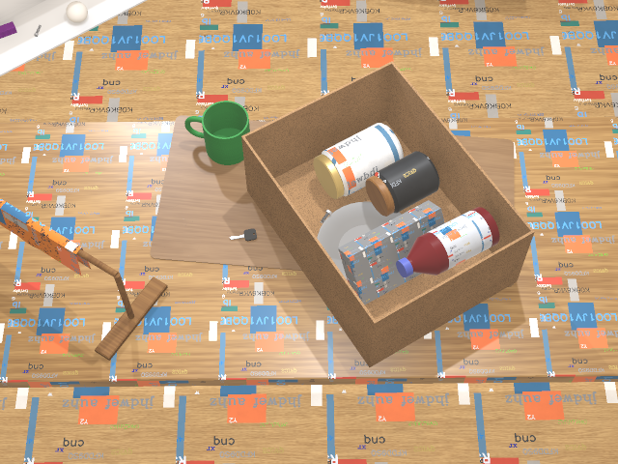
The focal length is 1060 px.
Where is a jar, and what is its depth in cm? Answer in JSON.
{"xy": [356, 159], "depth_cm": 183.0}
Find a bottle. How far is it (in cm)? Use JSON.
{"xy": [451, 244], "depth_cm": 169.4}
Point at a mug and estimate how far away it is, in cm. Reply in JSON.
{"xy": [222, 126], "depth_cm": 196.2}
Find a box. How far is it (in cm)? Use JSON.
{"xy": [385, 250], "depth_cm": 171.8}
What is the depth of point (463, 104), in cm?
317.3
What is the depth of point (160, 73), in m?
3.24
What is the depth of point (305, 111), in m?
1.80
